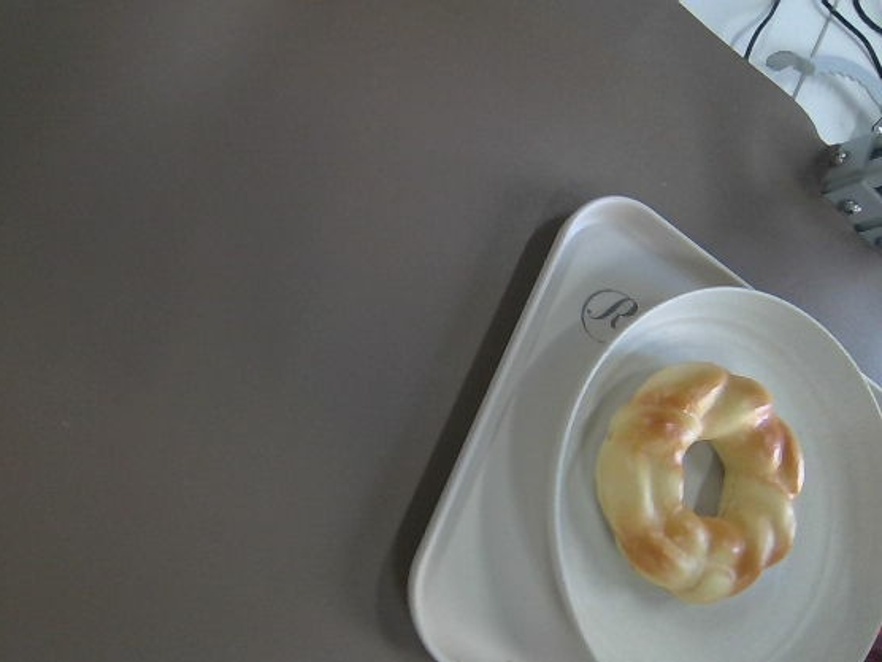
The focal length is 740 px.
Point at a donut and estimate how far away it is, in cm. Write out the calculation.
Pixel: (703, 559)
Endpoints: (642, 384), (757, 576)
Apparent span = √((757 - 642)² + (576 - 384)²) = 224 px
Actual span ≈ 9.8 cm
Distance from the camera = focal length · actual span / apparent span = 740 · 9.8 / 224 = 32.4 cm
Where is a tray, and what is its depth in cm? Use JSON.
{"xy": [492, 623], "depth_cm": 28.0}
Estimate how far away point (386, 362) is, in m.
0.277
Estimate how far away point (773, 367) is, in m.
0.354
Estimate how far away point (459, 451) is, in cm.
28.7
